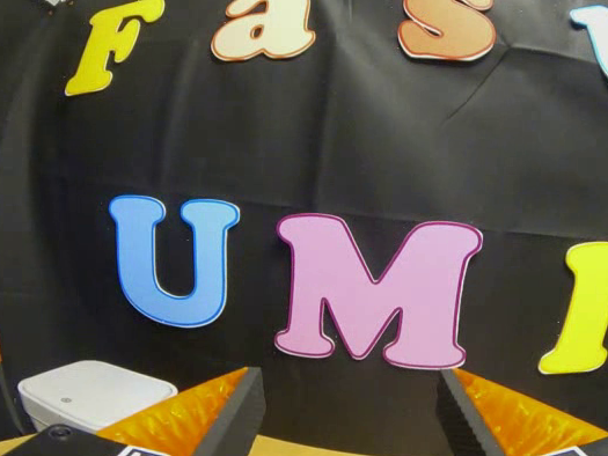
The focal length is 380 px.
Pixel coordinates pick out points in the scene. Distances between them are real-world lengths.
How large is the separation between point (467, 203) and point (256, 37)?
23.09 inches

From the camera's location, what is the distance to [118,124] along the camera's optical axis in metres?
0.766

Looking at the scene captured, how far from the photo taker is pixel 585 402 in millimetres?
512

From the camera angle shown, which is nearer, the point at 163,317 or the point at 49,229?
the point at 163,317

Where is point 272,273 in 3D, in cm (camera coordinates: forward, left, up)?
(68.2, 6.0, -9.8)

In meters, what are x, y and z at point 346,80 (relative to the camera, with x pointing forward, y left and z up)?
(0.631, -0.075, 0.314)

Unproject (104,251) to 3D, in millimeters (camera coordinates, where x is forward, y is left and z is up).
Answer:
(794, 485, -68)

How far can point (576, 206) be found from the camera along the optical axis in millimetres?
512

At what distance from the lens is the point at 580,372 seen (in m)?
0.515

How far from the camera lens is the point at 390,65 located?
62.1 cm

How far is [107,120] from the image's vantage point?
0.777m

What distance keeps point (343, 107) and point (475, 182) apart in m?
0.283

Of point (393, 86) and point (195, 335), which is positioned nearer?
point (393, 86)

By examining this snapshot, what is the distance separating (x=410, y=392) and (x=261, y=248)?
1.421 ft

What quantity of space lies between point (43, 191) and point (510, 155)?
1149mm

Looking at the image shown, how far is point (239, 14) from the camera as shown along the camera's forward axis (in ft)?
2.321

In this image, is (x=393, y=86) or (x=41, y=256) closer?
(x=393, y=86)

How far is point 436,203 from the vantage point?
589 millimetres

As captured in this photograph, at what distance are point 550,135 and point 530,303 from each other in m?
0.347

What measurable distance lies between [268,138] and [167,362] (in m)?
0.628

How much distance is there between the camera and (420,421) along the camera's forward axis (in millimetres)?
629
